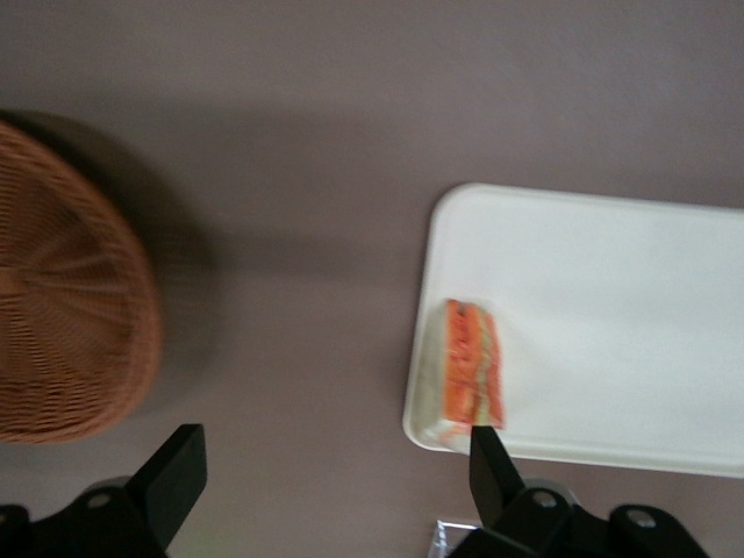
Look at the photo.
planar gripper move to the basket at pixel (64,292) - left 25.6 centimeters, up 0.8 centimeters
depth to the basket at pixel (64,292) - 38.9 centimeters
